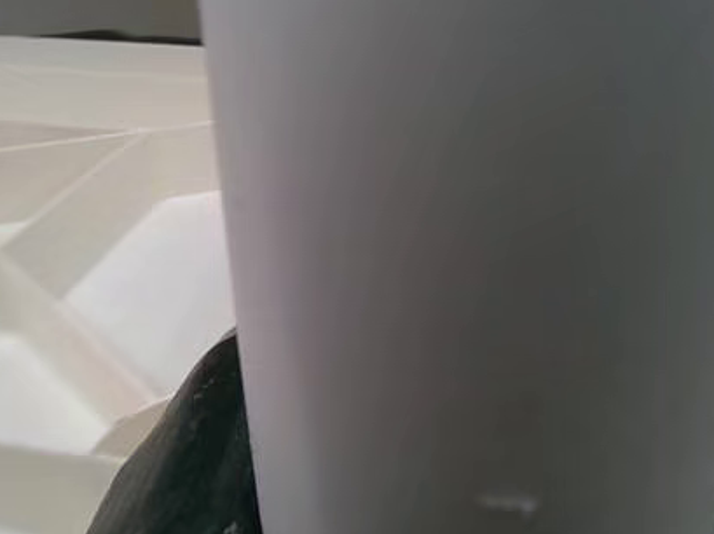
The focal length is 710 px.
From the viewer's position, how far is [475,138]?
49mm

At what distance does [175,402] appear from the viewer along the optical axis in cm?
7.0

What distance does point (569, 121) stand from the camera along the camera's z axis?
4.7cm

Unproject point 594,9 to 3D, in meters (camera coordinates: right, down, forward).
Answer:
(0.015, -0.017, 0.044)

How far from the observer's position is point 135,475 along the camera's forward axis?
63 mm

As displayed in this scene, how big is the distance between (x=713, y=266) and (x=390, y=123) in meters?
0.03

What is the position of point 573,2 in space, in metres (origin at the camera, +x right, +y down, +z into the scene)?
(0.014, -0.017, 0.044)

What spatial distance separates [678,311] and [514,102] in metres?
0.02

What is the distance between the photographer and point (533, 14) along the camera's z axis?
1.77 inches

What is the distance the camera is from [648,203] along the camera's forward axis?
0.05 m

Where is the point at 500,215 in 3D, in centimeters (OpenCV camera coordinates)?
(1.0, -0.4, 5.1)

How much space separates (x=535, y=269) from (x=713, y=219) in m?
0.01

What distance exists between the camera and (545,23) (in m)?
0.04

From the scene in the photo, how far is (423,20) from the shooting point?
47mm

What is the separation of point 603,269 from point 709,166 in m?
0.01

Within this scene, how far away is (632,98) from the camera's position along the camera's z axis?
1.84 inches

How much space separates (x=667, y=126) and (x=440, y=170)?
0.02m

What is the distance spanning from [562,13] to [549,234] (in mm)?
15
